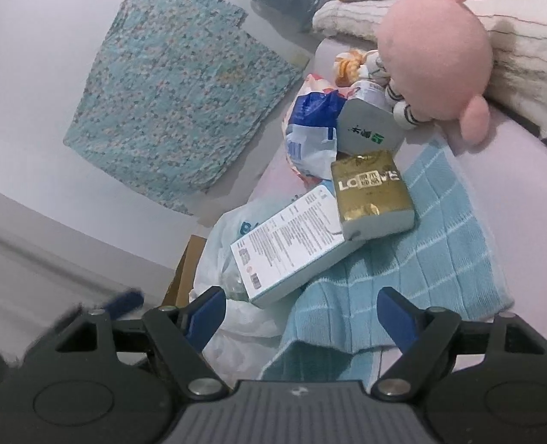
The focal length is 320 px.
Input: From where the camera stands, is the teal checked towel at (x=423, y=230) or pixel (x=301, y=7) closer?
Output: teal checked towel at (x=423, y=230)
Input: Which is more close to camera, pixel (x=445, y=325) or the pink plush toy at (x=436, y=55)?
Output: pixel (x=445, y=325)
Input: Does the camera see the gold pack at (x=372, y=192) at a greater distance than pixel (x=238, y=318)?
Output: No
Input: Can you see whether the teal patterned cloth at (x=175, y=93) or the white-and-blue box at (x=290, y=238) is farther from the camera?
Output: teal patterned cloth
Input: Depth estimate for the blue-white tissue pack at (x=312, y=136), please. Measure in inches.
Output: 11.0
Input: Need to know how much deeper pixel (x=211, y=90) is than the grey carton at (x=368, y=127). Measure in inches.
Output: 59.7
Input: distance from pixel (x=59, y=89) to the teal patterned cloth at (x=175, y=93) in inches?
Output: 34.1
